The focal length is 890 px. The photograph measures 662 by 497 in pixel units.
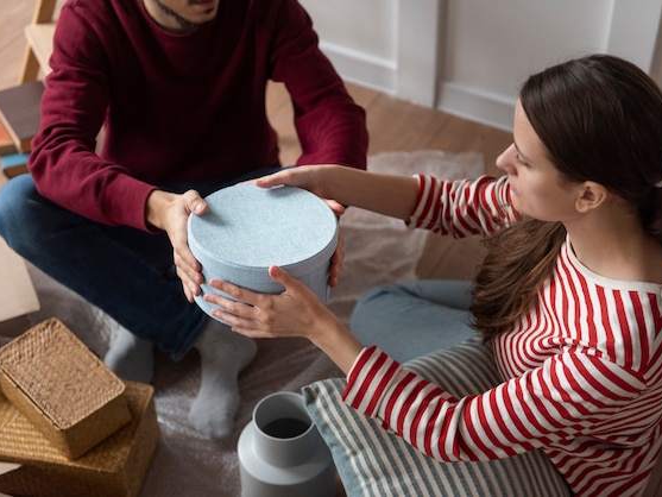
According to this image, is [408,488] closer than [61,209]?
Yes

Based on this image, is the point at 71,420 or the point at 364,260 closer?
the point at 71,420

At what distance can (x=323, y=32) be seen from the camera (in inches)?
98.3

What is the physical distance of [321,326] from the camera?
1177 mm

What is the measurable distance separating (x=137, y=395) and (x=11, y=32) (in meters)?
1.59

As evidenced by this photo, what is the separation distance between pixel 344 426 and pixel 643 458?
438mm

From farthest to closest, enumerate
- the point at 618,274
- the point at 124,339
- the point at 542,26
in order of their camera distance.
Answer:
1. the point at 542,26
2. the point at 124,339
3. the point at 618,274

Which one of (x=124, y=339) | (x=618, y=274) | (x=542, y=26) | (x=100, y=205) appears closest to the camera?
(x=618, y=274)

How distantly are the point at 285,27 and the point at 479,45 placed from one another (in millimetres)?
816

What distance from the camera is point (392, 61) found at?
2.43 metres

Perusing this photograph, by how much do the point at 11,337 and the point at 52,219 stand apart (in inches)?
14.1

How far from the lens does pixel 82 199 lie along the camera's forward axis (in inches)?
54.5

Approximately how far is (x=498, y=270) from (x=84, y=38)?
79cm

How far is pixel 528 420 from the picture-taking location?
3.67 feet

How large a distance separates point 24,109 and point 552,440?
64.4 inches

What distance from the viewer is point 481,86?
2.33m

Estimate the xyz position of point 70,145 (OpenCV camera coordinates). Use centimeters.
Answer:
(-42, -16, 142)

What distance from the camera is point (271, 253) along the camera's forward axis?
3.81ft

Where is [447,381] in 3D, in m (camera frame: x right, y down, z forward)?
(0.18, 0.20, 1.34)

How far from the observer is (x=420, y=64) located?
2352 mm

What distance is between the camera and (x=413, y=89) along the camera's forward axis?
2.43 metres

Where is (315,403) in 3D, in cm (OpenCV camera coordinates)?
(-2, 23, 133)
